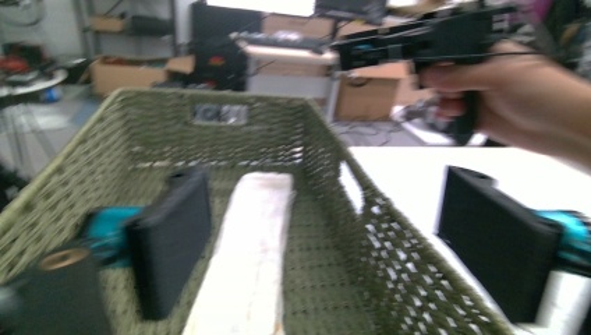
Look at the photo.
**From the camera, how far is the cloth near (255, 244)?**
approx. 31.7 centimeters

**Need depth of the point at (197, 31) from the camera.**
approx. 261.1 centimeters

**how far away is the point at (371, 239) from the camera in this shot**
approx. 26.7 centimeters

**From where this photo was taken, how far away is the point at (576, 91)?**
approx. 20.3 centimeters

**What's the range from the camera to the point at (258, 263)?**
approx. 29.7 centimeters

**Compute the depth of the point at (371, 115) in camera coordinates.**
approx. 271.2 centimeters

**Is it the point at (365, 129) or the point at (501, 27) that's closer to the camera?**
the point at (501, 27)

